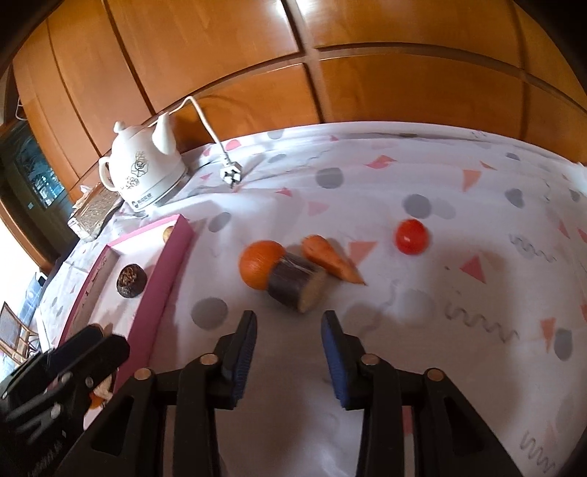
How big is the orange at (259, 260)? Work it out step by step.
Physical size ≈ 3.7 cm
Opposite edges: (246, 284), (270, 240)
Apparent size = √((270 − 246)² + (284 − 240)²) = 50 px
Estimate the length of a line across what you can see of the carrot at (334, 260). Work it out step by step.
Physical size ≈ 5.5 cm
Opposite edges: (303, 240), (362, 278)
Apparent size = √((362 − 303)² + (278 − 240)²) = 70 px
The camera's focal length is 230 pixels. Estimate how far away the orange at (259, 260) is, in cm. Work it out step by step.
Depth = focal length × physical size / apparent size = 230 × 3.7 / 50 = 17.0 cm
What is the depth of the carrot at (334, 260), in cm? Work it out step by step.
Depth = focal length × physical size / apparent size = 230 × 5.5 / 70 = 18.1 cm
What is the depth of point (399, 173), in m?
0.204
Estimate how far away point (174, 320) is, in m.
0.175
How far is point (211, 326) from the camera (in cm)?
16.5
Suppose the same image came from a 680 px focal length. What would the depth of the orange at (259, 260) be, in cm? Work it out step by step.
Depth = focal length × physical size / apparent size = 680 × 3.7 / 50 = 50.3 cm
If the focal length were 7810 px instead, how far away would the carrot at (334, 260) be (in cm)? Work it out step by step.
Depth = focal length × physical size / apparent size = 7810 × 5.5 / 70 = 613.6 cm
